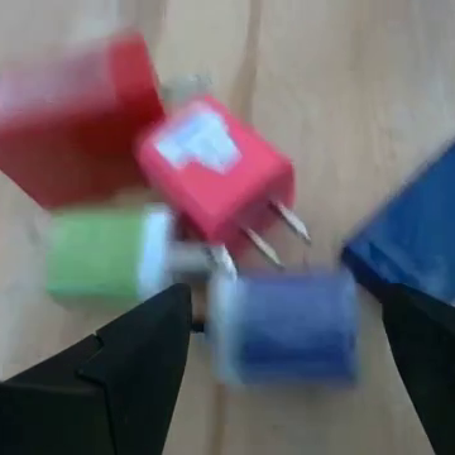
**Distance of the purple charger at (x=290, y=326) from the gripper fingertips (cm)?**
1.2 centimetres

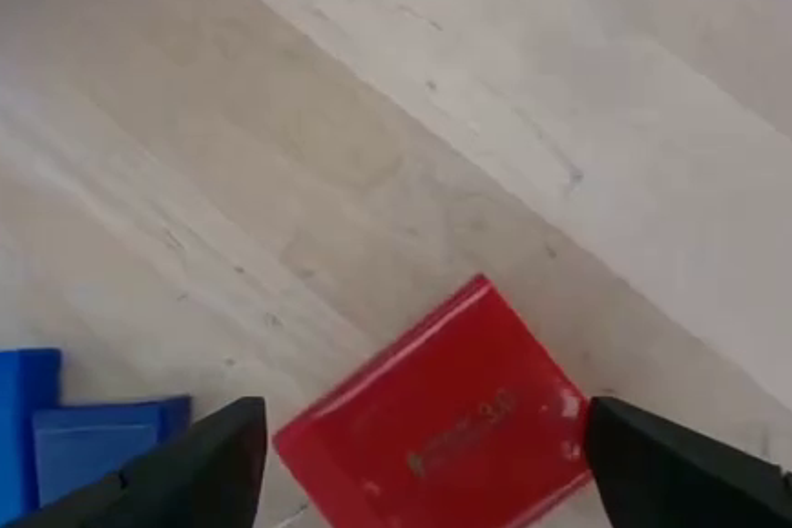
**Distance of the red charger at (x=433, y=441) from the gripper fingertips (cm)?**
0.4 centimetres

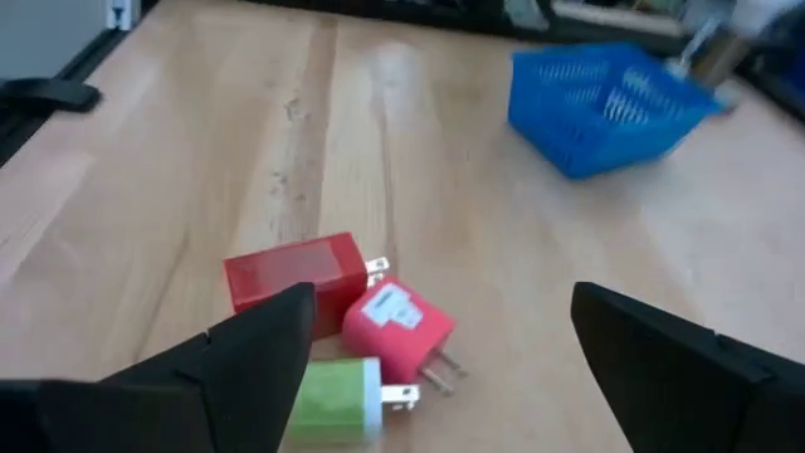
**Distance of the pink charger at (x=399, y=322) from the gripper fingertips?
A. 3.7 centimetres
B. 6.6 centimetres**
B. 6.6 centimetres

